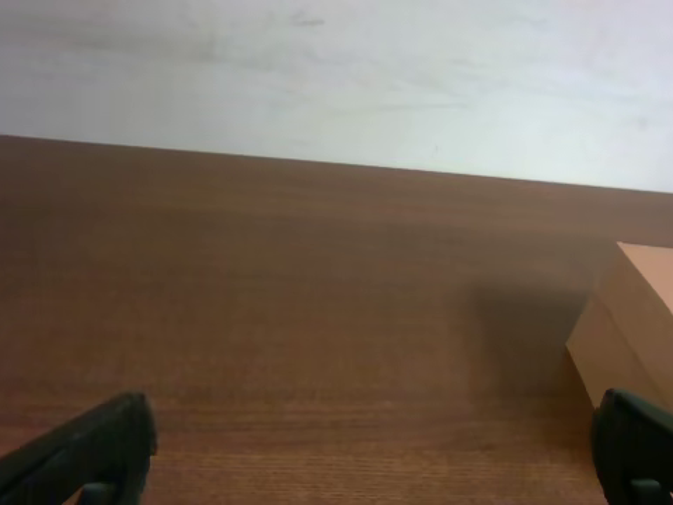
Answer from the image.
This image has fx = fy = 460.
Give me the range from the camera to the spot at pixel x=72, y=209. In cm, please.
47.6 cm.
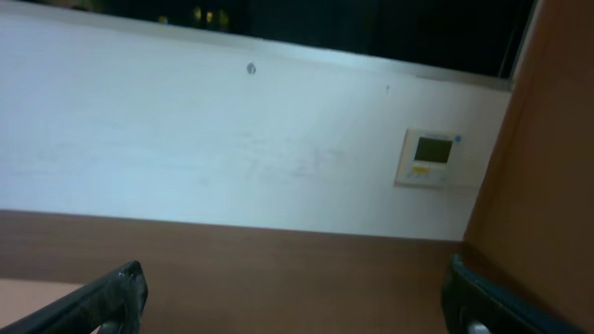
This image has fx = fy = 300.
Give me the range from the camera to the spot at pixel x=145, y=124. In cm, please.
58.0 cm.
